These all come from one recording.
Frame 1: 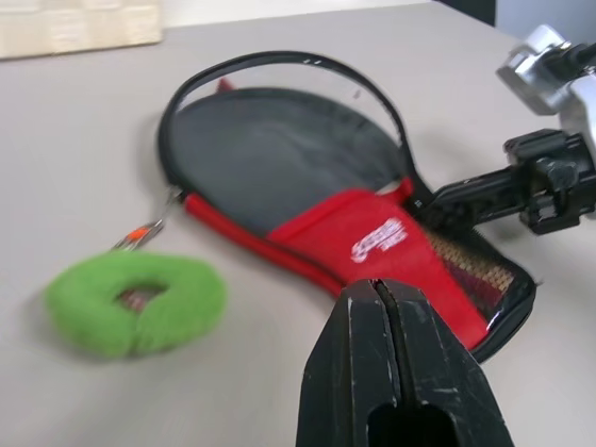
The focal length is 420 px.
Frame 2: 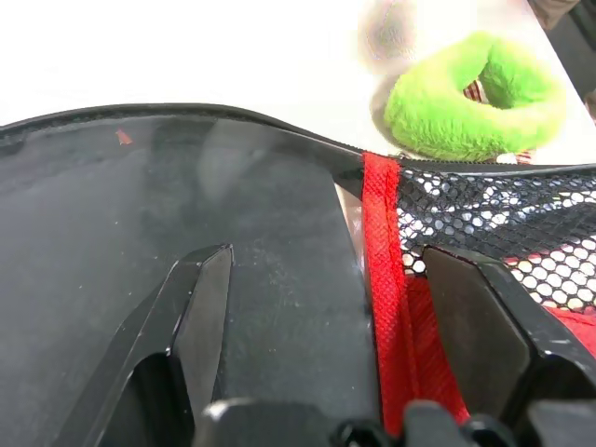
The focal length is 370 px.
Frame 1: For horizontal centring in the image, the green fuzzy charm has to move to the right.
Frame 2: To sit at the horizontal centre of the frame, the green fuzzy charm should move left.
